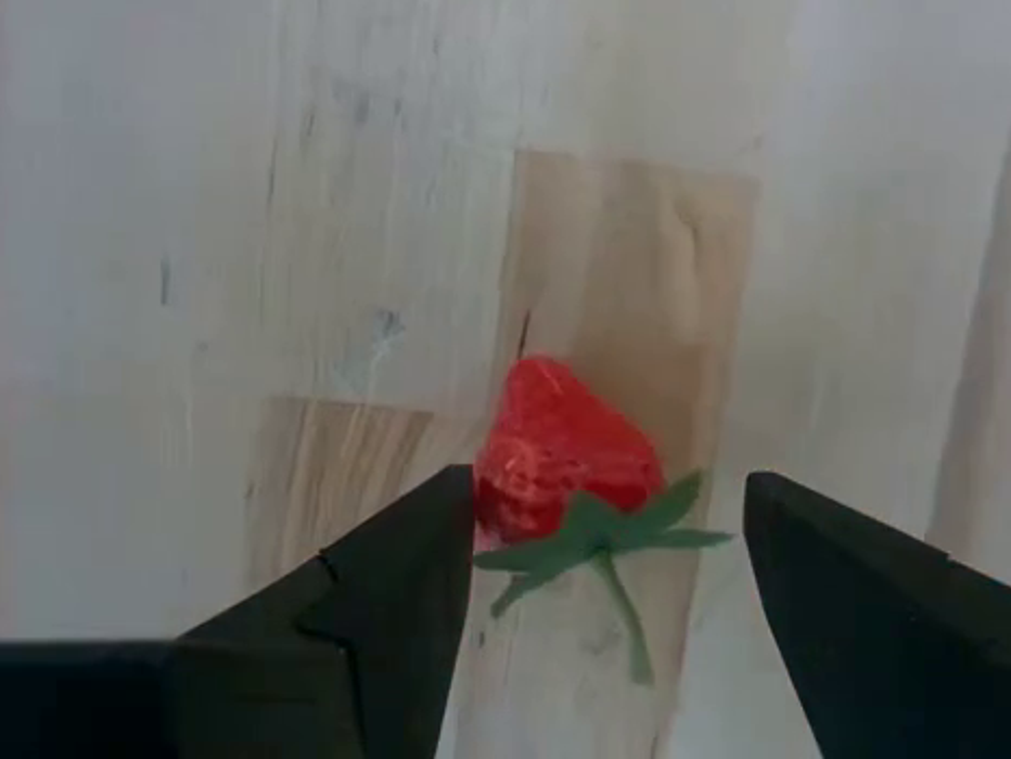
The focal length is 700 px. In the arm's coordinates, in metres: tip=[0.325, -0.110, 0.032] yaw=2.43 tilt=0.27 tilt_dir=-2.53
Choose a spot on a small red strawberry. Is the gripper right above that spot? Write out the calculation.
Small red strawberry: at (556, 460)
Going straight down, the gripper lands at: (613, 497)
Offset right in the image ≈ -0.009 m
Offset up in the image ≈ 0.007 m
Image right, in the arm's axes = (cos(yaw), sin(yaw)) = (cos(2.43), sin(2.43)) = (-0.757, 0.653)
Image up, in the arm's axes = (-sin(yaw), cos(yaw)) = (-0.653, -0.757)
Move = offset right × image right + offset up × image up = -0.009 × (-0.757, 0.653) + 0.007 × (-0.653, -0.757) = (0.002, -0.011) m
New position = tip + move = (0.325, -0.110) + (0.002, -0.011) = (0.327, -0.121) m
Length of the move = √(0.002² + (-0.011)²) = 0.011 m
Lined up (within 0.02 m)? 0.011 < 0.02, so yes
